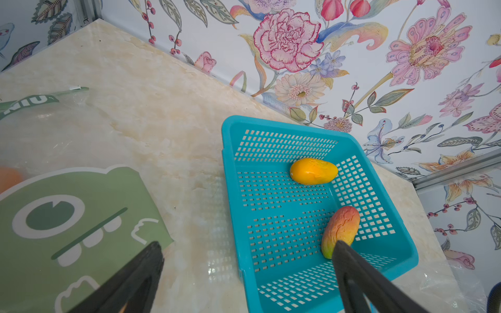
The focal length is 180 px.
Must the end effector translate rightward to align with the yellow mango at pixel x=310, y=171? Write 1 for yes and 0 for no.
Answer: 1
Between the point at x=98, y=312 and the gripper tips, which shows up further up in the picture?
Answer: the gripper tips
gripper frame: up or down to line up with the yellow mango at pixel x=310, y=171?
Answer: down
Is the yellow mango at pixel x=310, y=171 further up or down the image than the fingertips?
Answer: up
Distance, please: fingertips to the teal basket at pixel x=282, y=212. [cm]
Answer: 27.6 cm
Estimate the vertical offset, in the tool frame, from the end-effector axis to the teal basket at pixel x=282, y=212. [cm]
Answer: down by 17.3 cm
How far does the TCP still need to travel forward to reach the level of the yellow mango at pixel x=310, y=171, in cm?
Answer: 25.4 cm
